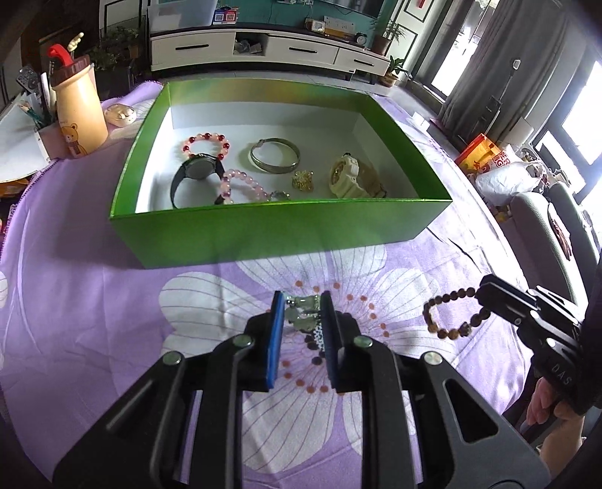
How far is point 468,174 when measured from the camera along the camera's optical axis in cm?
106.2

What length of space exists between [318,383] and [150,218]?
16.1 centimetres

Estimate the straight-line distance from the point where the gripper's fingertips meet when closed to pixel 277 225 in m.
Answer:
0.05

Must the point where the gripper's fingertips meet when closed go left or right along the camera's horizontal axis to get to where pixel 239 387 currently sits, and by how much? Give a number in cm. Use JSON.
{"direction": "left", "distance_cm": 2.0}

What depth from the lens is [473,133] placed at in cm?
148.3

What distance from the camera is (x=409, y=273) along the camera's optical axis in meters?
0.22

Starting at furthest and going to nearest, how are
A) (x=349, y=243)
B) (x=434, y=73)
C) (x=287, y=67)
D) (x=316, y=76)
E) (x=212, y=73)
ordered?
(x=434, y=73)
(x=316, y=76)
(x=287, y=67)
(x=212, y=73)
(x=349, y=243)

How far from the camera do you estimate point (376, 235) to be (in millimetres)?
208

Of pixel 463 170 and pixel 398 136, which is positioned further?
pixel 463 170

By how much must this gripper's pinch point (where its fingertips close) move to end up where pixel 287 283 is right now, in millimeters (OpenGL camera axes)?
(-11, -2, -57)

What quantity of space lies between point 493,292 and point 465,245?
188mm

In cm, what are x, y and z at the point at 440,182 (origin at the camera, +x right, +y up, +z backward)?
(13.9, 5.6, -19.7)

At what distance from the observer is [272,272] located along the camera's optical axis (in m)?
0.19

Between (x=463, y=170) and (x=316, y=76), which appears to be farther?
(x=316, y=76)

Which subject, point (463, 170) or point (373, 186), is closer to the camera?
point (373, 186)

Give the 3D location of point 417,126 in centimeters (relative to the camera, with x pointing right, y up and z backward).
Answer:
(27.4, 26.7, -45.2)

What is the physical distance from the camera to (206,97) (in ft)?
0.76

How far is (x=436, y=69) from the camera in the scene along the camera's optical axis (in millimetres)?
1899

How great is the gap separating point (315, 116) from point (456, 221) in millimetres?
263

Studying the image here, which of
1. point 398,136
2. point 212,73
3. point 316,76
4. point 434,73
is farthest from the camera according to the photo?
point 434,73

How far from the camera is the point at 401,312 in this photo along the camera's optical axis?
0.647ft

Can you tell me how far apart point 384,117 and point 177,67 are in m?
1.72

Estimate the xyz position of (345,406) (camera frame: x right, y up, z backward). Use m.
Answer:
(0.035, -0.131, -0.143)

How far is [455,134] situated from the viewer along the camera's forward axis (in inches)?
65.25

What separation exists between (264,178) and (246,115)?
4.34 inches

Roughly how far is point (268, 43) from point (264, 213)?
1.79 meters

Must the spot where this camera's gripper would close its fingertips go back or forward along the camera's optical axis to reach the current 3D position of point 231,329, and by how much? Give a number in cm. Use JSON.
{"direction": "forward", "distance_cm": 2.7}
